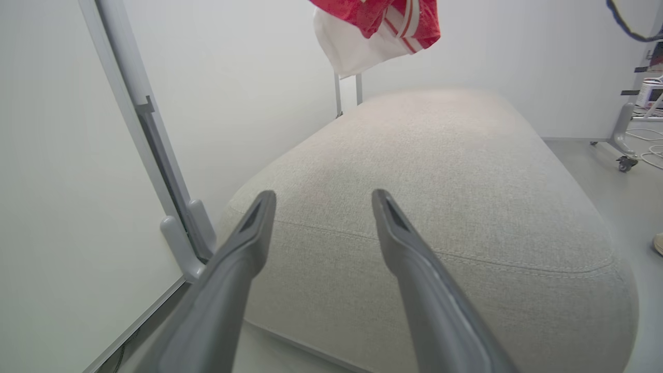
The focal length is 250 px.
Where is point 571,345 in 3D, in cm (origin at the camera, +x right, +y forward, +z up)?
(22.4, 22.1, -15.7)

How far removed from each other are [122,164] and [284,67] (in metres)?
0.653

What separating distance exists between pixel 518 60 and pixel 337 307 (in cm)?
117.7

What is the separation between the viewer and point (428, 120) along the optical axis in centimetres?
57.3

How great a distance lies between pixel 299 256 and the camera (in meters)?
0.334

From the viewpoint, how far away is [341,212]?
333 millimetres

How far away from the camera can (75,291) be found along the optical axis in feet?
1.363

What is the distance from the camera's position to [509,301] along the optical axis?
0.237 meters

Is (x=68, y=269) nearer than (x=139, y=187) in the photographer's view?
Yes

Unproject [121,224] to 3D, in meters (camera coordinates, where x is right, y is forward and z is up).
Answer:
(-0.414, 0.485, -0.091)

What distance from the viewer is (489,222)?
0.901 feet

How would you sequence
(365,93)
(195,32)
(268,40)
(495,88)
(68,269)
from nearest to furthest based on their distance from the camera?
(68,269) → (195,32) → (268,40) → (495,88) → (365,93)

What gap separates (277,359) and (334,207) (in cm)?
38.1

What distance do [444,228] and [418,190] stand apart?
6.6 centimetres

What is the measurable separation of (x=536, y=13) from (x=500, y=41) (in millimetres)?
140

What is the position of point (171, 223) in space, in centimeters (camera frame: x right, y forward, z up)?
(-37.3, 58.0, -10.4)

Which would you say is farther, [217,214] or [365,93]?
[365,93]

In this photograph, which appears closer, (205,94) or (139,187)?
(139,187)

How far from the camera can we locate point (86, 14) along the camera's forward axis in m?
0.399

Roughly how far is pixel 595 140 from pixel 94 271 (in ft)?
5.438

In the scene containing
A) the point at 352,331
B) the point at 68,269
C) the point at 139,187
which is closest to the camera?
the point at 352,331

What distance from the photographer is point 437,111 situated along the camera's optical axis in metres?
0.633

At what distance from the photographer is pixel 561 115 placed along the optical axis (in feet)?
3.306
